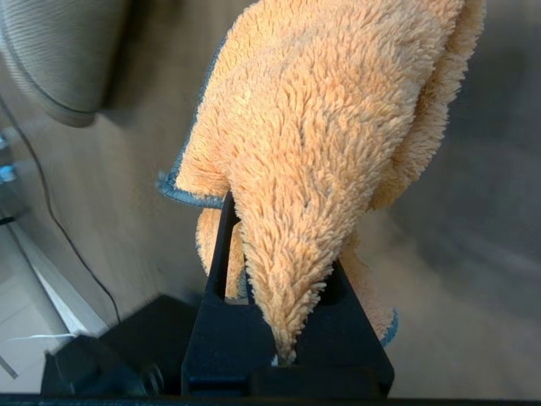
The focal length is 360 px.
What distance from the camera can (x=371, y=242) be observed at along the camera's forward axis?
1.006ft

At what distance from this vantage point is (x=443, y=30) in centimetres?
9.6

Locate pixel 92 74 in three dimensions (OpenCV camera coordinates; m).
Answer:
(-0.176, -0.128, 0.336)

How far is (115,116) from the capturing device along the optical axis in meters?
0.48

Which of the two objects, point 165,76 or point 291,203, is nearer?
point 291,203

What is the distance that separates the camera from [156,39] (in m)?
0.34

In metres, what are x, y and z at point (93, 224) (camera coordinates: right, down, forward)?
(-0.411, 0.050, 0.794)

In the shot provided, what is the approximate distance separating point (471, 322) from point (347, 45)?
0.27 meters

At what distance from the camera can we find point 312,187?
0.261 feet

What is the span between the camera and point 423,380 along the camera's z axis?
1.146 ft

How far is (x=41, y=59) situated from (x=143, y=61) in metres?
0.10

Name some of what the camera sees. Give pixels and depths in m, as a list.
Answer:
- cloth (327, 141): 0.083 m

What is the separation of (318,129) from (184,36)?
0.28m

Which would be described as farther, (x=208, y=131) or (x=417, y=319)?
(x=417, y=319)

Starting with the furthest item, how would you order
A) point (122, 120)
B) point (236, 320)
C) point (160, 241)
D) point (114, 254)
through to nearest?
point (114, 254)
point (160, 241)
point (122, 120)
point (236, 320)

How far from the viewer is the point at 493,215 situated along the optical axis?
23.2 cm

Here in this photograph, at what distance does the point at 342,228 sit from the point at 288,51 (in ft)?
0.18

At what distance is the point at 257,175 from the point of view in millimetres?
85
